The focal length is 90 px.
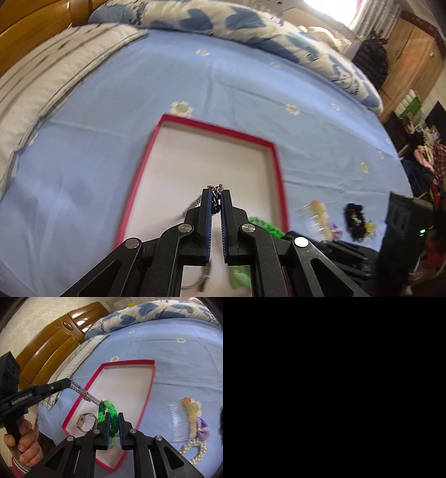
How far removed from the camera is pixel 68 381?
147mm

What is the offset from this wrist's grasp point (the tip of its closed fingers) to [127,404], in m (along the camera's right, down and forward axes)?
(0.032, -0.008, 0.075)

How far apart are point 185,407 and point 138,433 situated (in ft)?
0.44

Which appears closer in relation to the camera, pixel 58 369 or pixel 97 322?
pixel 58 369

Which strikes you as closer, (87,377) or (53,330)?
(87,377)

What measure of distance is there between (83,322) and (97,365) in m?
0.97

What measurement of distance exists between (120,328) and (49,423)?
0.90 meters

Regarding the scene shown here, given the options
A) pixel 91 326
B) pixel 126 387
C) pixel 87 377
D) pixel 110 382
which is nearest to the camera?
pixel 126 387

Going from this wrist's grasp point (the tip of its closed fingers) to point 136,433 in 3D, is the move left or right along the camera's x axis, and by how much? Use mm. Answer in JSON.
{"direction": "right", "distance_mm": 22}

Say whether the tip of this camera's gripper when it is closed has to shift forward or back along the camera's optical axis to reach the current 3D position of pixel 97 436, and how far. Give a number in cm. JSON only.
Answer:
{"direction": "back", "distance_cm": 5.6}

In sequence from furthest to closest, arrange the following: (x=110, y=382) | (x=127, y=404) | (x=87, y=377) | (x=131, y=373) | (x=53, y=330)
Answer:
1. (x=53, y=330)
2. (x=87, y=377)
3. (x=110, y=382)
4. (x=131, y=373)
5. (x=127, y=404)

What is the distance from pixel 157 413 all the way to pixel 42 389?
0.673 feet

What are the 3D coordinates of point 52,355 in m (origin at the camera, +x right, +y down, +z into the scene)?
(-0.629, -0.380, 0.663)

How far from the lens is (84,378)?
399 mm

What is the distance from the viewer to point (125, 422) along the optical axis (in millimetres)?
98

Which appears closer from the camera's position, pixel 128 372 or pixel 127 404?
pixel 127 404

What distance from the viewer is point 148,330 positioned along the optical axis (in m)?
0.38

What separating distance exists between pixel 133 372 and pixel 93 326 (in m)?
0.86

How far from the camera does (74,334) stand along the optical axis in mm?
782

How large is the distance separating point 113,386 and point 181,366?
21.8cm

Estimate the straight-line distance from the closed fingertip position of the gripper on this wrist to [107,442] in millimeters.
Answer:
61

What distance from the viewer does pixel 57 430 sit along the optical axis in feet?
0.88

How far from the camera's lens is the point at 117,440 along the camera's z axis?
16.1 centimetres

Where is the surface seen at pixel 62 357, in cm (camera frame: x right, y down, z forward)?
(-54.1, -37.4, 74.8)

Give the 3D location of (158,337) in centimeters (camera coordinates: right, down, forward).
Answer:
(21.0, -25.5, 29.9)

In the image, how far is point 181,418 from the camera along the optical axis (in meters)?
0.12

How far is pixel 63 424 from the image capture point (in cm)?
23.0
